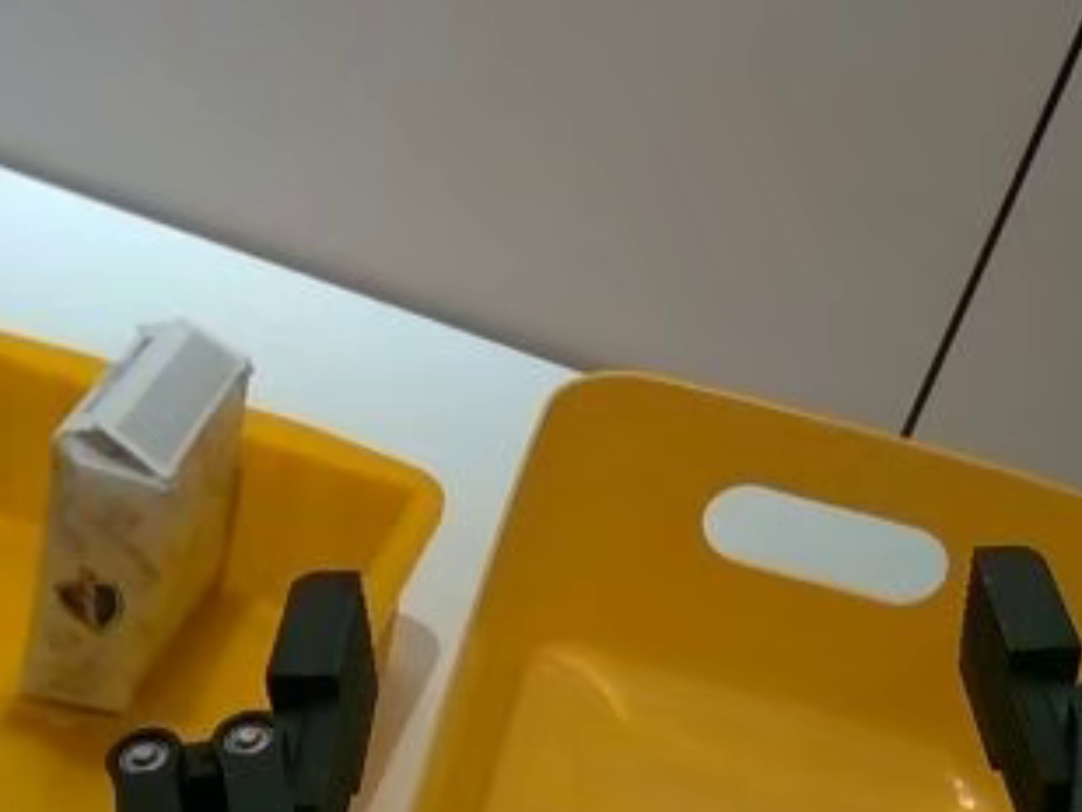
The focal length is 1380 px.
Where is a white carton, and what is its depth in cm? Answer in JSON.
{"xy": [145, 449], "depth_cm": 36.0}
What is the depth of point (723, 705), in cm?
48.6
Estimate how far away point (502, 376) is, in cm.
62.5
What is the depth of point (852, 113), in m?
0.553
